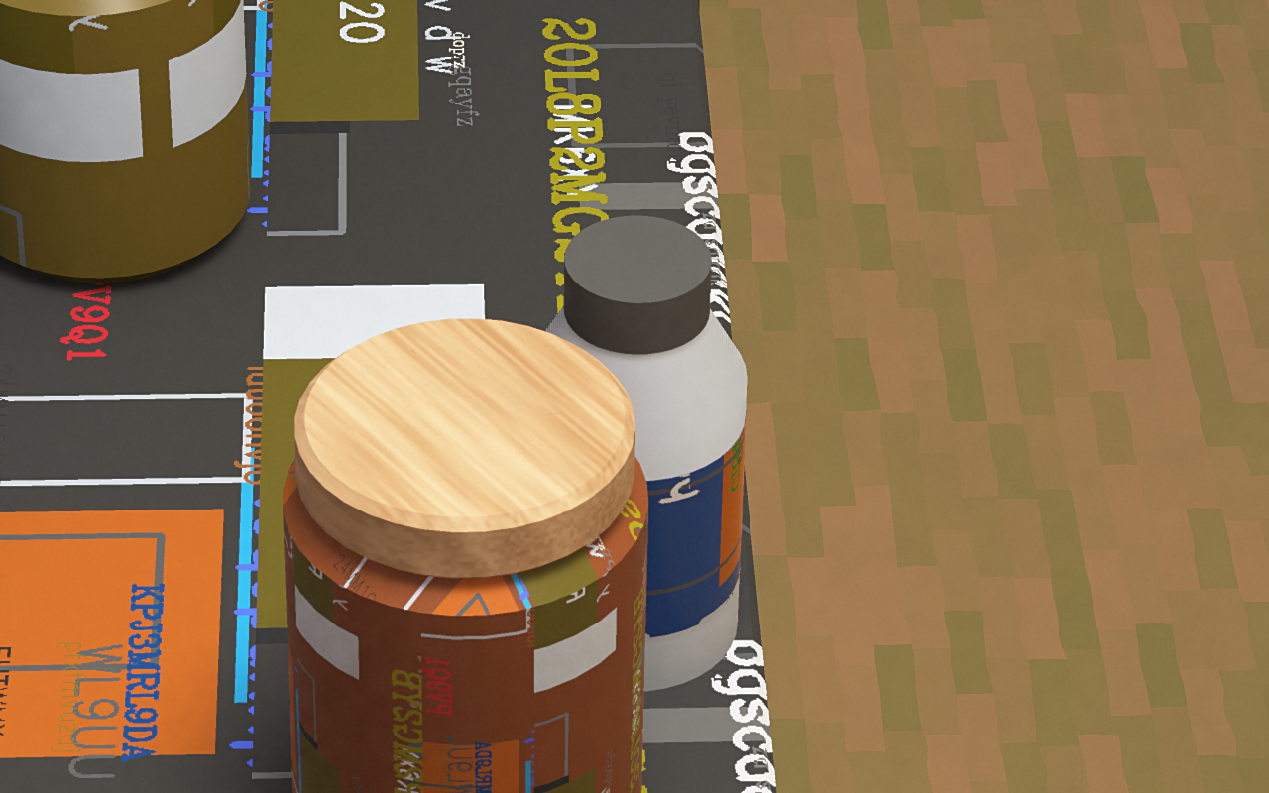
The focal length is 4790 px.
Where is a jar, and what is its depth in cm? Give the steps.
Pixel: (466, 568)
Opposite edges: (285, 555), (646, 555)
Apparent span = 646 - 285 = 361 px
True span: about 7.0 cm
Depth = focal length * true span / apparent span = 4790 * 7.0 / 361 = 92.9 cm
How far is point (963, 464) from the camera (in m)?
2.299
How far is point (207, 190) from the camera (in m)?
1.118
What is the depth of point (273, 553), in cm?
105.0
